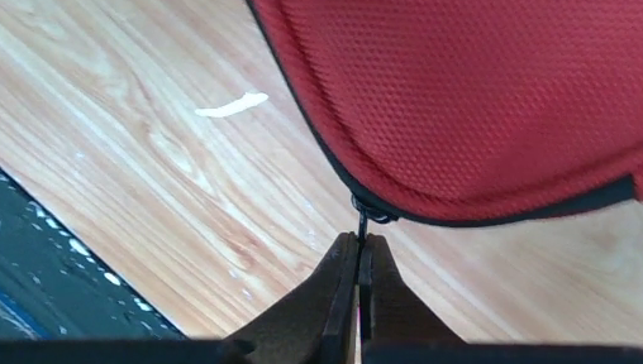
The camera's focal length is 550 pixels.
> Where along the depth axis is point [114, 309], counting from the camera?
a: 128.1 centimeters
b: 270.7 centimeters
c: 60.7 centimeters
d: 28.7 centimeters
d
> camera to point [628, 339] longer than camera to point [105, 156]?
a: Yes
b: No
b
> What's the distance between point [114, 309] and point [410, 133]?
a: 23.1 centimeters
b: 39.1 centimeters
a
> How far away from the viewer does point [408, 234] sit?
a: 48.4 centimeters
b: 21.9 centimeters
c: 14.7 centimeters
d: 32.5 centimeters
b
